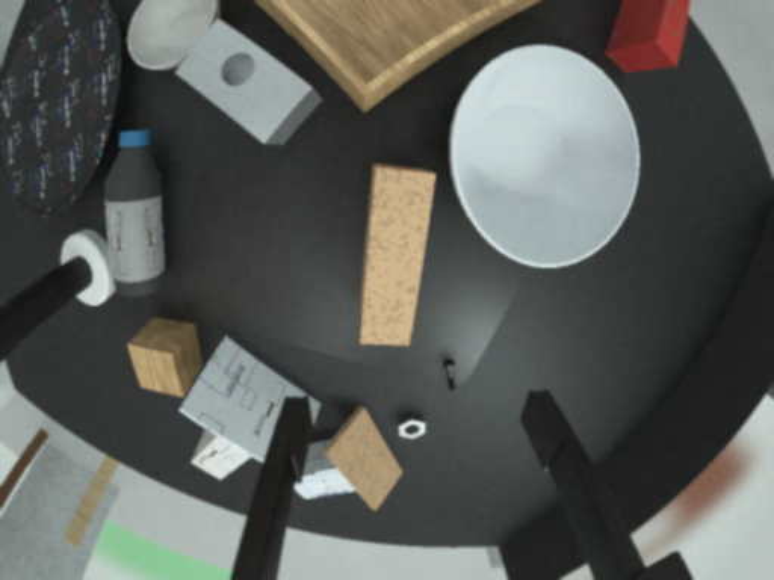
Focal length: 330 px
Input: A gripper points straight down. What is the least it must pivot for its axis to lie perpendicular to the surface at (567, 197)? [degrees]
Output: 50
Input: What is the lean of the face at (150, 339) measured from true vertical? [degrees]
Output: 0
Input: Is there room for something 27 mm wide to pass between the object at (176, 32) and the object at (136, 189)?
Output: Yes.
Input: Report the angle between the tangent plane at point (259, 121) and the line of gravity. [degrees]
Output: 90
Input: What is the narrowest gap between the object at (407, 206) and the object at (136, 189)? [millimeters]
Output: 195
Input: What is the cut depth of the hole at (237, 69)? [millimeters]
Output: 16
